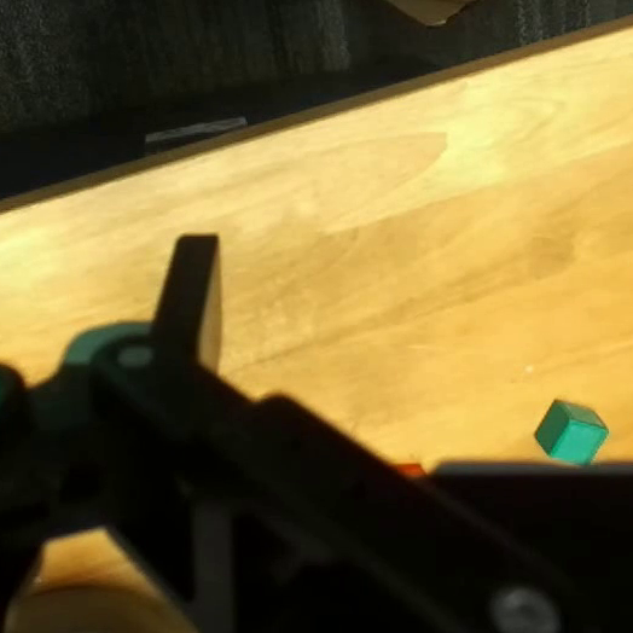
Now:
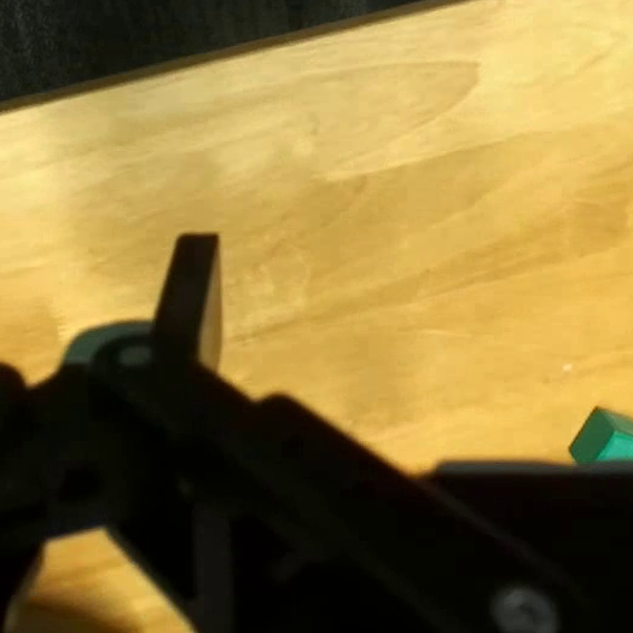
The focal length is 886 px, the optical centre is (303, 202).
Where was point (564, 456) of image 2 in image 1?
[534, 443]
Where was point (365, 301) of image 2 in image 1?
[361, 326]
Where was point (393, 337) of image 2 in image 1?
[385, 353]
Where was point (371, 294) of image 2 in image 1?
[366, 320]
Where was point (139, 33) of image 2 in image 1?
[133, 56]
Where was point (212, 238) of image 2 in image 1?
on the gripper
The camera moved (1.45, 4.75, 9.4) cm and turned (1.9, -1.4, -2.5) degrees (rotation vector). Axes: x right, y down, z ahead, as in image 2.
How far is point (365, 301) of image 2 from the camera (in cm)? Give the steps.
Match in image 1: (361, 326)
Lens distortion: small
Without the rotation = (361, 326) rotated by (-1.9, 1.4, 2.5) degrees = (377, 359)
Parallax in y = 359 − 301 = 58 px
Pixels from centre = 359 − 202 = 157 px
Depth = (focal length × move down − pixels from centre × move ahead) ÷ parallax = (886 × 4.75 − 157 × 9.4) ÷ 58 = (4208.5 − 1475.8) ÷ 58 = 2732.7 ÷ 58 = 47.1 cm
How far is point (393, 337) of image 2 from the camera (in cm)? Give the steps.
Match in image 1: (385, 353)
Lens distortion: small
Without the rotation = (385, 353) rotated by (-1.9, 1.4, 2.5) degrees = (400, 388)
Parallax in y = 388 − 337 = 51 px
Pixels from centre = 388 − 202 = 186 px
Depth = (focal length × move down − pixels from centre × move ahead) ÷ parallax = (886 × 4.75 − 186 × 9.4) ÷ 51 = (4208.5 − 1748.4) ÷ 51 = 2460.1 ÷ 51 = 48.2 cm
